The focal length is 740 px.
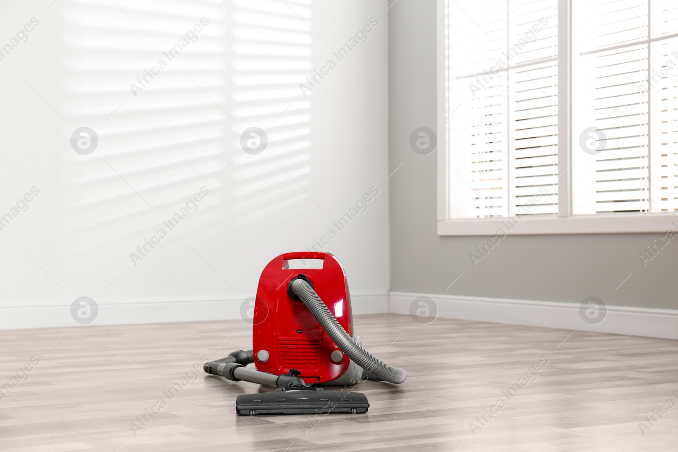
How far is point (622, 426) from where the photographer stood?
169cm

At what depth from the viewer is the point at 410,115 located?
4.97 m

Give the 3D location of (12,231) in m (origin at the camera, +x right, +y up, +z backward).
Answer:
(-1.74, -0.03, -3.93)

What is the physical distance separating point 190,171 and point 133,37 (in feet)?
2.75

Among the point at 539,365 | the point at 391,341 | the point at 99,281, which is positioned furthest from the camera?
the point at 99,281

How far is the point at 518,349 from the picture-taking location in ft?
10.2

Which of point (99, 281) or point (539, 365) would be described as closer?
point (539, 365)

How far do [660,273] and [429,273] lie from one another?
64.3 inches

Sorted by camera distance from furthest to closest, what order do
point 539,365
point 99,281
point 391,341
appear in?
point 99,281
point 391,341
point 539,365

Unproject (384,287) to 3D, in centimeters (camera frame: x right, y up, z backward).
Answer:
(32, -42, -512)

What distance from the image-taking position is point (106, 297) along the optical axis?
13.6 ft

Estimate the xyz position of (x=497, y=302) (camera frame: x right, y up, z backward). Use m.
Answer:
(0.93, -0.45, -4.31)

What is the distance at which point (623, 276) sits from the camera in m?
3.66

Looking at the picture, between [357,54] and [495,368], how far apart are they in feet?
9.85

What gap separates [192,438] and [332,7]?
3861 millimetres

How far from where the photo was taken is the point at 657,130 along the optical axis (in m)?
3.59

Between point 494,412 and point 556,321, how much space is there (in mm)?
2232

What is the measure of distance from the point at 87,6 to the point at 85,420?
3.06 m

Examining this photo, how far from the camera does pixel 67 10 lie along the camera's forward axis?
13.5ft

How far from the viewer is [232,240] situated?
4.51 meters

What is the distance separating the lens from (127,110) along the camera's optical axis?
4.25 metres

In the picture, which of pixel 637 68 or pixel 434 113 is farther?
pixel 434 113
